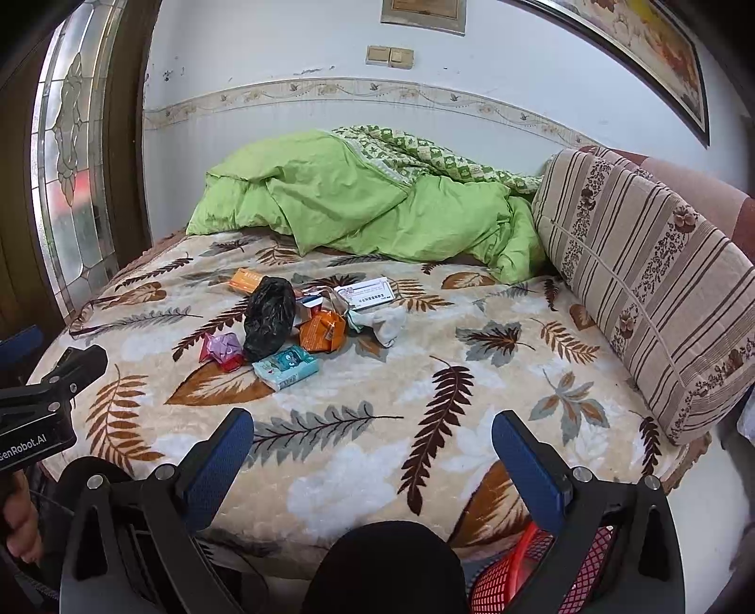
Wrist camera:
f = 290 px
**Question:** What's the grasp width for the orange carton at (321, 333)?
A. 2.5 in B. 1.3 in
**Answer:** A

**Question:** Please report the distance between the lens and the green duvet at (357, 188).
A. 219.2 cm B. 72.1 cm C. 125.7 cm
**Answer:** B

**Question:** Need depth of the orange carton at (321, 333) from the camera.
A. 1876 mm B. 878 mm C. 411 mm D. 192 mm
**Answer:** C

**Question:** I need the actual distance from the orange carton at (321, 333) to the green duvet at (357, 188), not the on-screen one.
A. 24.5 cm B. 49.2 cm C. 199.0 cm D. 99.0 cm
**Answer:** B

